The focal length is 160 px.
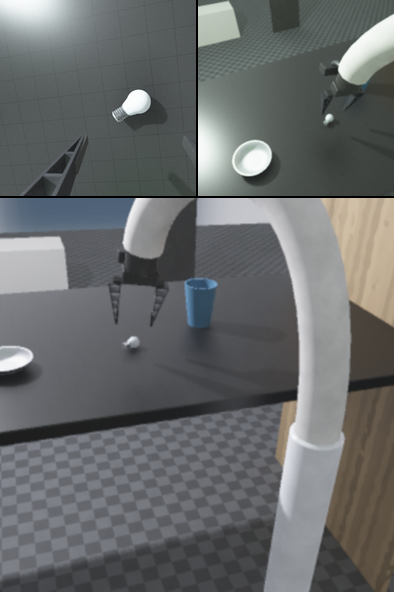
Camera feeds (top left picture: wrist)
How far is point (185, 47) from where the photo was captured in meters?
0.159

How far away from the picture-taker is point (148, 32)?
16.6 centimetres

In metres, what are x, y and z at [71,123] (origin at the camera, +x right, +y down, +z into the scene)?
(-0.031, 0.031, 0.202)

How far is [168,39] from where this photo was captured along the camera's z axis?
0.162m

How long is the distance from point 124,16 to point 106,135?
131mm

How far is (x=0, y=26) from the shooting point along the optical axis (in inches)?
8.26

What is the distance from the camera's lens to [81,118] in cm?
19.8

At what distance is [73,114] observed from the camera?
0.200 m

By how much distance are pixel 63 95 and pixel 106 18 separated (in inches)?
3.85

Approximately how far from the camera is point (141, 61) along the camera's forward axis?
0.172m

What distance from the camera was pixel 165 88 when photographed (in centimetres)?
16.9

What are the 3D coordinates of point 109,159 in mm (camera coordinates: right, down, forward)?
(14, 73, 195)

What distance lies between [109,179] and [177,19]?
0.193 metres

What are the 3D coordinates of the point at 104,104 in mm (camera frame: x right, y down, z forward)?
(7, 8, 189)

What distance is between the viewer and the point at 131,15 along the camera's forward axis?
0.169 m

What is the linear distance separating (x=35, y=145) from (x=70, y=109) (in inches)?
2.66
